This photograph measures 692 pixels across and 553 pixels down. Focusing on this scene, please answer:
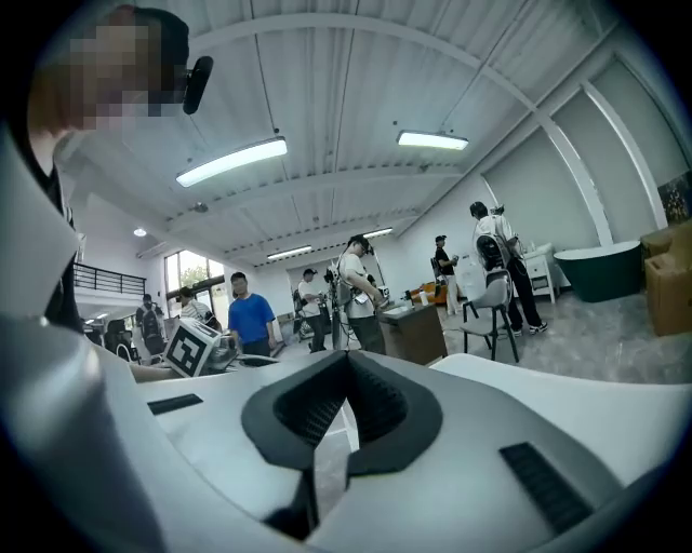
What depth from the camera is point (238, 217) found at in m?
2.70

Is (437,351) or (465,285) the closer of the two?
(437,351)

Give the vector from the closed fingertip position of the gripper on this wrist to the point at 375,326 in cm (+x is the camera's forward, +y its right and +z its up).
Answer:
(132.2, 29.1, -43.6)

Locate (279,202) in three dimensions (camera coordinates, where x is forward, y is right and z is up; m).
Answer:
(2.729, -1.194, 1.304)

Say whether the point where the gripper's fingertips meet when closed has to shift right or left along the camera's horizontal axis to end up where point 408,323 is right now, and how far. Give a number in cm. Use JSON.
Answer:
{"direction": "right", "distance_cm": 62.0}

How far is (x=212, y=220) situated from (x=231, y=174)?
4.084 feet

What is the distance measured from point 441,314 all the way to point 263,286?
5.43 meters

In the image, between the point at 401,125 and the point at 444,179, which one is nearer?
the point at 401,125

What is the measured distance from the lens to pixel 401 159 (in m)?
2.37

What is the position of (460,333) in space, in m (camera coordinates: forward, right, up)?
(2.187, 1.839, -0.956)

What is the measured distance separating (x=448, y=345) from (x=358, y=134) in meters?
3.16

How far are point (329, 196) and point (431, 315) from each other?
8.943ft

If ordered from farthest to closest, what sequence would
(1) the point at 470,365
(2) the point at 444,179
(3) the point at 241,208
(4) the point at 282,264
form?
(4) the point at 282,264, (2) the point at 444,179, (3) the point at 241,208, (1) the point at 470,365

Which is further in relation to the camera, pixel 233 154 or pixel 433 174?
pixel 433 174

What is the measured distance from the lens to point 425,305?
1.59 meters

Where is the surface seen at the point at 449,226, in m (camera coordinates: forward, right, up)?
(3.792, 2.777, 1.253)

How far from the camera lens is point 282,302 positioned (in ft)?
17.30

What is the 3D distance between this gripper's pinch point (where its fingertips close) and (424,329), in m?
1.68

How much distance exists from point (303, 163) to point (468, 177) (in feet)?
11.54

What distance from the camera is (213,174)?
1.28m

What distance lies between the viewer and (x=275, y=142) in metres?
1.25

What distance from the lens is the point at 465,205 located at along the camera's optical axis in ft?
10.33

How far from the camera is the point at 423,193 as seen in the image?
12.362 feet

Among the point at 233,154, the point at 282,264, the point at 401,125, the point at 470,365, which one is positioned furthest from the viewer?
the point at 282,264

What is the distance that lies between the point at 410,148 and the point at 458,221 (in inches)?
92.09

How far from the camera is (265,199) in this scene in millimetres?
2189

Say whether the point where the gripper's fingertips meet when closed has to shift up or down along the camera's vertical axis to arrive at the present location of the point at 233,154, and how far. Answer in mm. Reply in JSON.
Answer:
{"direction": "up", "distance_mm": 1206}
